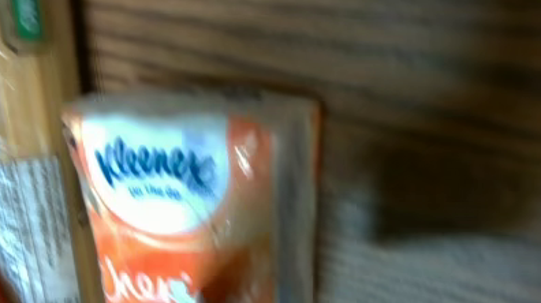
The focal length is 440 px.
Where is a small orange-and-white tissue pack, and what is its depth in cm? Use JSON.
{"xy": [194, 159], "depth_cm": 8.7}
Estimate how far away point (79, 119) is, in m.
0.095
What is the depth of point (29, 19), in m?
0.100
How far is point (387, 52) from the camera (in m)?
0.089
